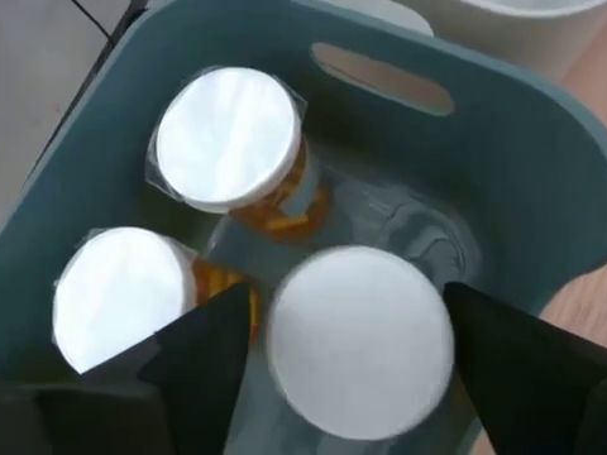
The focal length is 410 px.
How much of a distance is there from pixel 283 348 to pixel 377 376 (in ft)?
0.076

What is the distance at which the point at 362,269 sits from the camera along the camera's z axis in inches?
3.91

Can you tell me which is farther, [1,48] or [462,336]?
[1,48]

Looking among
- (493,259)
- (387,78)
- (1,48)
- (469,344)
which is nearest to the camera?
(469,344)

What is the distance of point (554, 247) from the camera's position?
0.101m

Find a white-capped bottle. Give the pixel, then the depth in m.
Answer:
(361, 340), 0.095 m

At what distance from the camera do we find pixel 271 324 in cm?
10.2

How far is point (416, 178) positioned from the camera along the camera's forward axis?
16.0 cm

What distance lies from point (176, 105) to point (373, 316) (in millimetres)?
85

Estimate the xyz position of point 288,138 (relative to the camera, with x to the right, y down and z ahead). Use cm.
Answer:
(-0.4, -2.5, 11.6)

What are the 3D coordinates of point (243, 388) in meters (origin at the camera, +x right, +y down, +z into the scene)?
(-0.025, 0.067, 0.168)

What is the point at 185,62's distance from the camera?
0.131 m

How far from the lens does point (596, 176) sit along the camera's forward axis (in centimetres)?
8.5

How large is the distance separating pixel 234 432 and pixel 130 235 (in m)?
0.097

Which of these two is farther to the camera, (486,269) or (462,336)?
(486,269)

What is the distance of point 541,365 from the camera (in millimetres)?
66

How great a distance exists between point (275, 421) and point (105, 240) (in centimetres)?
9.7

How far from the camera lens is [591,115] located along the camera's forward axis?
0.084 meters
